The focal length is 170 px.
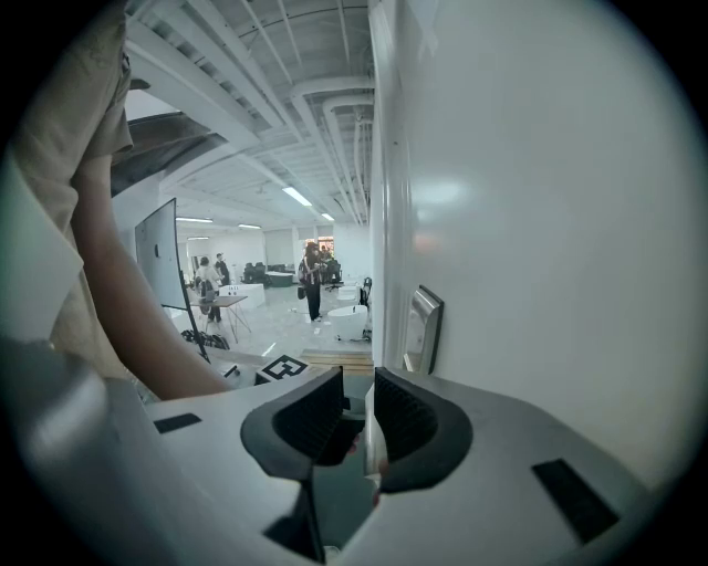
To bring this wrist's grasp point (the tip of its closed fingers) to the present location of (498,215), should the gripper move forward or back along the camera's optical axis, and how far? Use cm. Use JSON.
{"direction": "back", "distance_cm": 3.7}

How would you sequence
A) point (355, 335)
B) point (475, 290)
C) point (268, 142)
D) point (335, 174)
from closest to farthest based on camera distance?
point (475, 290)
point (268, 142)
point (335, 174)
point (355, 335)

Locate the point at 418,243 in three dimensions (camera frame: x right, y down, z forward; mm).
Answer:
(82, -56, 217)

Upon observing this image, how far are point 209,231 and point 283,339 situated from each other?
12.737 feet

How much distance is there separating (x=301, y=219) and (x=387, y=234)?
4.508m

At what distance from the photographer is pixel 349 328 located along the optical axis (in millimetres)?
2749

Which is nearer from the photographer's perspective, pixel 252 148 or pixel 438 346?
pixel 438 346

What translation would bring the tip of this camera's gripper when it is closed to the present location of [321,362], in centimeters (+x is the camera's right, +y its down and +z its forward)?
(-49.4, 99.4, 200.2)

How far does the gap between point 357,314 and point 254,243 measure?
3.477 metres

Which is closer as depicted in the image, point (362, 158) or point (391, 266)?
point (391, 266)

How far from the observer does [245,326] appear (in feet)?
10.154

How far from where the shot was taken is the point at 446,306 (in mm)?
140

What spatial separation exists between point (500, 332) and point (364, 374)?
6.721 feet

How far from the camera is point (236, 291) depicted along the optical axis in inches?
156.91

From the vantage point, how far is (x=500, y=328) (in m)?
0.070

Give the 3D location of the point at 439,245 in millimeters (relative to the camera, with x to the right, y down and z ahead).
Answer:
(79, -38, 151)

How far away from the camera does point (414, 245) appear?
0.780ft

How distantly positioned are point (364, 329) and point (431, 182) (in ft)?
9.339

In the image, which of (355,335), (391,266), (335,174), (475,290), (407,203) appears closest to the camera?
(475,290)

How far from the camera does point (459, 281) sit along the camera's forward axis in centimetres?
11.7

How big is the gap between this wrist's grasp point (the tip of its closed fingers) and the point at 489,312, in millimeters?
94

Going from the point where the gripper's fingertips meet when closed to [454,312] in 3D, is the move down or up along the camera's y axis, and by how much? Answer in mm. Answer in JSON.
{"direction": "up", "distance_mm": 30}

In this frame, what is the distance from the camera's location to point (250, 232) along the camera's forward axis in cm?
392.0

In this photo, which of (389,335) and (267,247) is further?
(267,247)

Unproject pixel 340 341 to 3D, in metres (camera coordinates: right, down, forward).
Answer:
(-0.315, 0.972, 2.777)

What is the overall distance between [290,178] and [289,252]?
83.68 inches

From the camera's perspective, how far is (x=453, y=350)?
12.2cm
